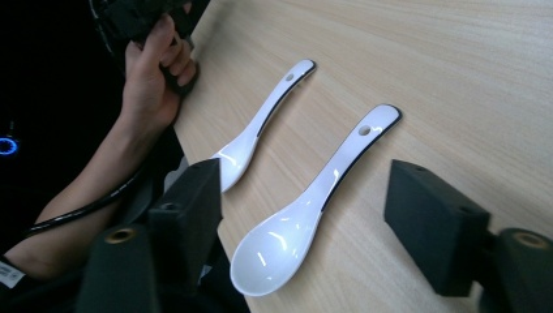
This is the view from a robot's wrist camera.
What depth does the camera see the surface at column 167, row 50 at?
313 mm.
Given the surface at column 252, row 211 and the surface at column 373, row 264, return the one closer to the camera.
The surface at column 373, row 264.
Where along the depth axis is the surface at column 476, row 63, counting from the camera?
133 mm.
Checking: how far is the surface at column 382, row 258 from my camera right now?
136 mm.
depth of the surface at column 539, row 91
114 mm.
